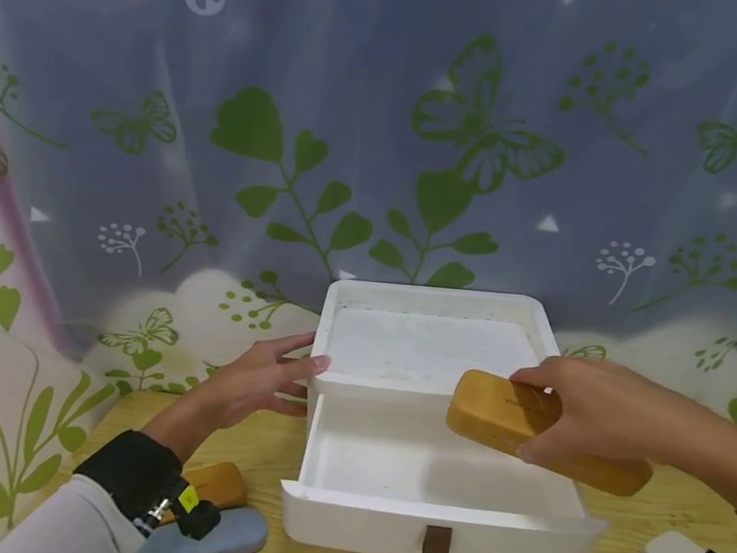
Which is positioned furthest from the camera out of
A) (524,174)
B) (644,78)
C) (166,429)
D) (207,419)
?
(524,174)

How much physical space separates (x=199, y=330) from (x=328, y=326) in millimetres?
247

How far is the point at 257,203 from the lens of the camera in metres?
0.567

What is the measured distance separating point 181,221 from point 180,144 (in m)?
0.113

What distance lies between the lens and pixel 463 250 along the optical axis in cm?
61.0

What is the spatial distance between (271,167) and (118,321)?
0.353 m

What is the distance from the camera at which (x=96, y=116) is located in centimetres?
50.5

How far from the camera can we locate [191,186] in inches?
22.39

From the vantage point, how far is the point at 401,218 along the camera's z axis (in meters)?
0.593

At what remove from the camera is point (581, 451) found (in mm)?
347

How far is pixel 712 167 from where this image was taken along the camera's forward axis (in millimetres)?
496

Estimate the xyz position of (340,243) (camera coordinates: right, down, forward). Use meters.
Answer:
(-0.036, -0.046, 0.620)

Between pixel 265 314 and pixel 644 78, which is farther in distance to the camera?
pixel 265 314

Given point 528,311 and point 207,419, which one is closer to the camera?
point 207,419

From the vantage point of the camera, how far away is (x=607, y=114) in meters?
0.496

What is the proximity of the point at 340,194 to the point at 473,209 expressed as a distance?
0.509 feet

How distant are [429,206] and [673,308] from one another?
316 millimetres

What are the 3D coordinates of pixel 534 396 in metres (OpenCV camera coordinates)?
(0.144, 0.117, 0.433)

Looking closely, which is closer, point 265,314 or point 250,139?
point 250,139

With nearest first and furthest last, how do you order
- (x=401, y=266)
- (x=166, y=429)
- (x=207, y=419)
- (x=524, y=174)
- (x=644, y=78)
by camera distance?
(x=166, y=429), (x=207, y=419), (x=644, y=78), (x=524, y=174), (x=401, y=266)

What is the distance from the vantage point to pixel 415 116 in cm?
52.4

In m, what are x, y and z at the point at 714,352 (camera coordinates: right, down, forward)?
(0.419, 0.103, 0.619)

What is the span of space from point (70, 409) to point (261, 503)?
29.4 centimetres
